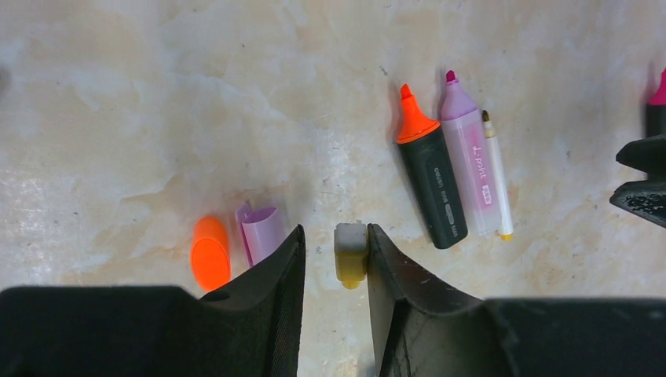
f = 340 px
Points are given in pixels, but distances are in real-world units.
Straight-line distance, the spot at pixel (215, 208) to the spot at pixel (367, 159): 3.3 inches.
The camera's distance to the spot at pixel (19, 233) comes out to 5.7 inches.
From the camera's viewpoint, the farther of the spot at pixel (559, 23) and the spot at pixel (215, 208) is the spot at pixel (559, 23).
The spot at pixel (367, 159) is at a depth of 7.5 inches.
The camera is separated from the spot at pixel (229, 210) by 6.7 inches.
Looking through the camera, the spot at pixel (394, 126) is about 7.6 inches away.
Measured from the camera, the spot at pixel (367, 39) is 7.0 inches away.
